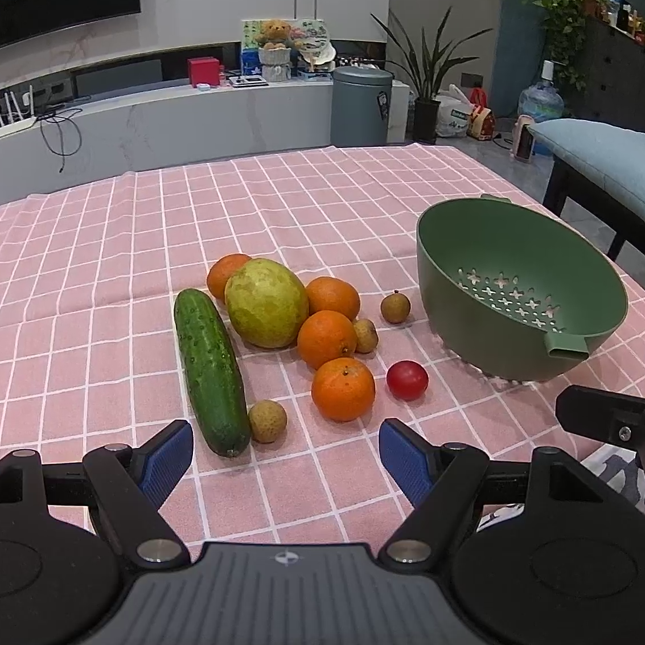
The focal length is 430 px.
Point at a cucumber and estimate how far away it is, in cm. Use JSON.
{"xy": [211, 368], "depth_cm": 28.2}
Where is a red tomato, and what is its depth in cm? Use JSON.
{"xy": [407, 379], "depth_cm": 28.6}
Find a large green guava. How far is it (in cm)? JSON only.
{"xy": [265, 304], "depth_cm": 30.7}
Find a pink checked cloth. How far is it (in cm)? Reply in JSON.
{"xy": [56, 299], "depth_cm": 40.1}
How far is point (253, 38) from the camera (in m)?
1.58
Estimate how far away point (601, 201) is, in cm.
58.9
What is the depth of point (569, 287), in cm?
33.2
